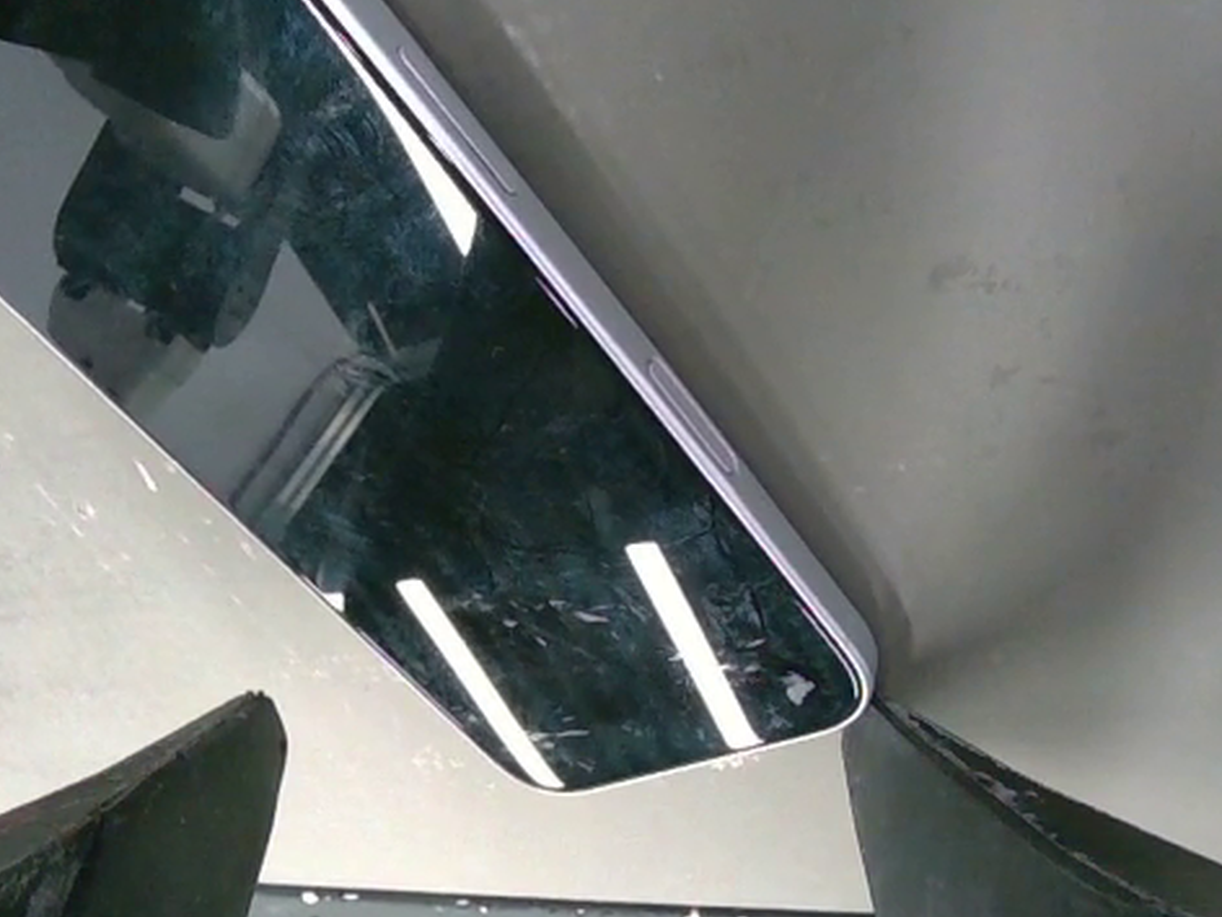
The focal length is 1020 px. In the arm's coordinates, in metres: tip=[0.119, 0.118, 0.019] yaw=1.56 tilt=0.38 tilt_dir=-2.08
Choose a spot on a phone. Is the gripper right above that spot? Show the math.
Phone: at (255, 216)
Going straight down, the gripper lands at: (579, 681)
Error right in the image ≈ -0.040 m
Error up in the image ≈ 0.067 m
Image right, in the arm's axes = (cos(yaw), sin(yaw)) = (cos(1.56), sin(1.56)) = (0.011, 1.000)
Image up, in the arm's axes = (-sin(yaw), cos(yaw)) = (-1.000, 0.011)
Move = error right × image right + error up × image up = -0.040 × (0.011, 1.000) + 0.067 × (-1.000, 0.011) = (-0.067, -0.039) m
Goal = tip + move = (0.119, 0.118) + (-0.067, -0.039) = (0.052, 0.079) m
Length of the move = √((-0.067)² + (-0.039)²) = 0.078 m
Lined up (within 0.02 m)? 0.078 ≥ 0.02, so no
